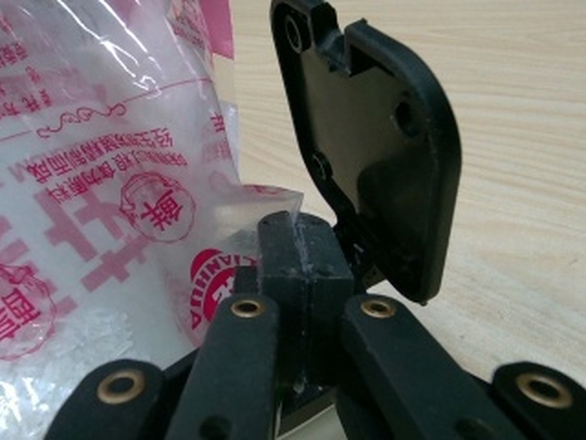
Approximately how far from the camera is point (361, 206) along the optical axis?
0.343 ft

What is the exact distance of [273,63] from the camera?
0.393 metres

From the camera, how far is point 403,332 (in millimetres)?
68

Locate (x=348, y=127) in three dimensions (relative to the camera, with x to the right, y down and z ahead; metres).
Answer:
(0.014, -0.024, 0.104)

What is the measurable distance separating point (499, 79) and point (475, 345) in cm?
19.3

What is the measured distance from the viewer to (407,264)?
10.8cm

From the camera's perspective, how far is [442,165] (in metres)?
0.072

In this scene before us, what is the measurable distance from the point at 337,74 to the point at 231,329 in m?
0.060

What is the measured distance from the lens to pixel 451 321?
202 mm

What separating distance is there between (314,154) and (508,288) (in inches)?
5.02

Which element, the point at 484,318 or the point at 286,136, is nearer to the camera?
the point at 484,318

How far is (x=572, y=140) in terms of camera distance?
9.62 inches

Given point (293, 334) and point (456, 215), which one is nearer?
point (293, 334)

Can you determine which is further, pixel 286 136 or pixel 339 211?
pixel 286 136

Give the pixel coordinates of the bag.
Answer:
[33,211]

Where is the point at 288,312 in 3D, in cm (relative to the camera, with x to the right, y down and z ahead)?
(-0.1, 1.9, 8.2)

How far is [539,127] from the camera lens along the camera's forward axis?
0.256 metres

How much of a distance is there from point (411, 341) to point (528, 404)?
1.7cm
